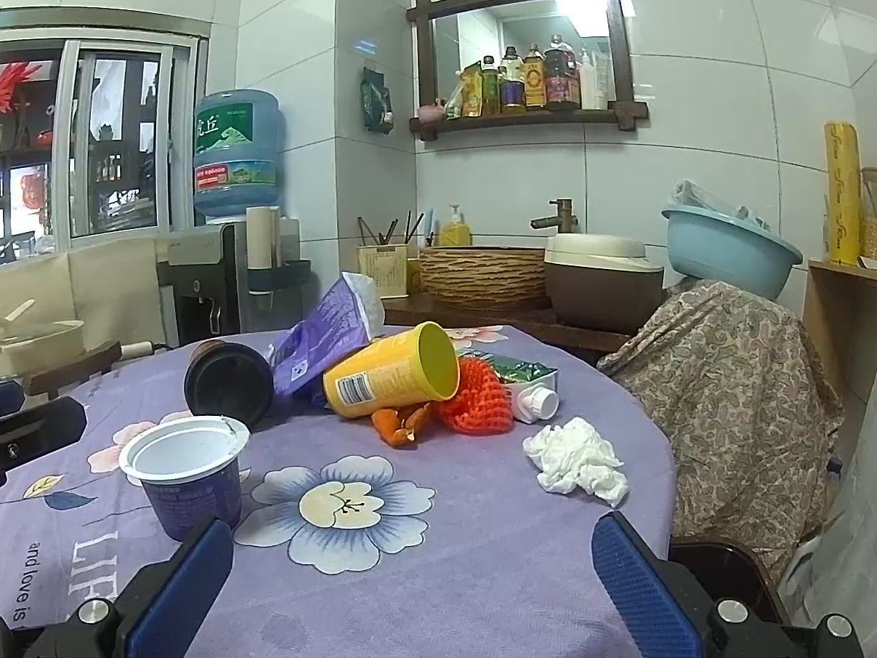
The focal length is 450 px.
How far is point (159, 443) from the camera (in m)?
0.295
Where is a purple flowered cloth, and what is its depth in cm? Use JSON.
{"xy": [410, 633], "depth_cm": 20.1}
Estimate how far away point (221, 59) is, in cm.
119.1
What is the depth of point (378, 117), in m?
1.174
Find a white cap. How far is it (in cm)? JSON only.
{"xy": [546, 403], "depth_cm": 40.6}
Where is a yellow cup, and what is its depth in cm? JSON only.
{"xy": [392, 371], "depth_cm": 38.6}
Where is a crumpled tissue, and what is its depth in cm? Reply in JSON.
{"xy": [578, 462], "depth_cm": 29.8}
